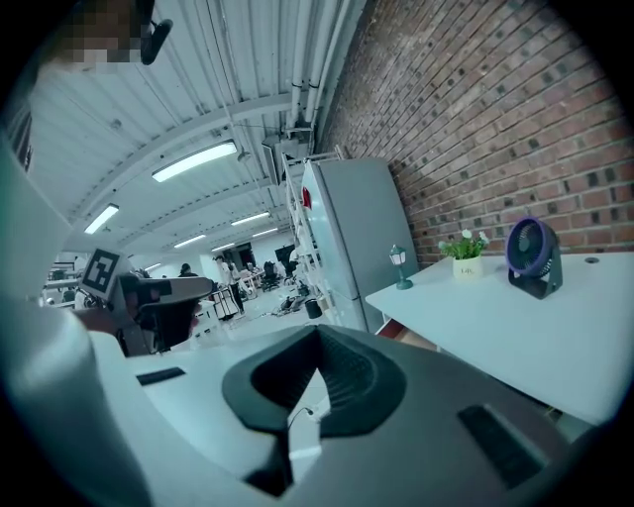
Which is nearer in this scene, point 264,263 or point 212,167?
point 212,167

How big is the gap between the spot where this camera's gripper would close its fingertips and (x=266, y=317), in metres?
3.16

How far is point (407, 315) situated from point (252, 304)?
4.20 metres

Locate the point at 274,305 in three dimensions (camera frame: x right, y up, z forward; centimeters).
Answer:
(-94.9, -123.4, 333.2)

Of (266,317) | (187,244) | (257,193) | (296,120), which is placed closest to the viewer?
(296,120)

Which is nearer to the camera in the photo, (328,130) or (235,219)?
(328,130)

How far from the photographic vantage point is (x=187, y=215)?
3.12 metres

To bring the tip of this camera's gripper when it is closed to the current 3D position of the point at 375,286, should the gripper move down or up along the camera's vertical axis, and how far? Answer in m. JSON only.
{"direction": "down", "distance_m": 0.148}

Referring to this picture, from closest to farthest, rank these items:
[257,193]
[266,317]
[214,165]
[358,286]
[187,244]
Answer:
[358,286] < [214,165] < [266,317] < [257,193] < [187,244]

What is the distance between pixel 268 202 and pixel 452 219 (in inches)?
157.17

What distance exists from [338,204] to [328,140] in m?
1.47

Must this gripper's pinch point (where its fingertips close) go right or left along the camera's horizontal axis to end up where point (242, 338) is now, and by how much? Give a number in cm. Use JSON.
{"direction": "left", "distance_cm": 122.6}

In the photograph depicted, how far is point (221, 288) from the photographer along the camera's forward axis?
3.44m

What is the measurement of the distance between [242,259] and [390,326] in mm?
4180

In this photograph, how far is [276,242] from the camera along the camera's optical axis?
4.18 m

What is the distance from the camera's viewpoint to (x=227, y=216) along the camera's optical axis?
393.0 centimetres

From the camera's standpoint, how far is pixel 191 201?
277.8 cm

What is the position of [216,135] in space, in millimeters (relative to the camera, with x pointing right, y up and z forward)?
(-1338, 1593, 1491)

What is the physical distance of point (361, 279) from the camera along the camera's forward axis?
0.82 metres

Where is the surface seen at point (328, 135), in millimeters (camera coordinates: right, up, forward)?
(165, 1505, 1622)

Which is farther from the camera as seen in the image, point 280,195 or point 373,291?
point 280,195

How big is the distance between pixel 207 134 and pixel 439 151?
8.111 ft

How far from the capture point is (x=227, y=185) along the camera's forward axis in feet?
9.33

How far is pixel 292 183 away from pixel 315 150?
133.7 cm

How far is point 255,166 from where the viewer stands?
2.57 metres

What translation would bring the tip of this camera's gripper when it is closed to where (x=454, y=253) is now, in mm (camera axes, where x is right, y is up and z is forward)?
(562, 48, 367)

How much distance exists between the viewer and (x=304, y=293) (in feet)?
11.47
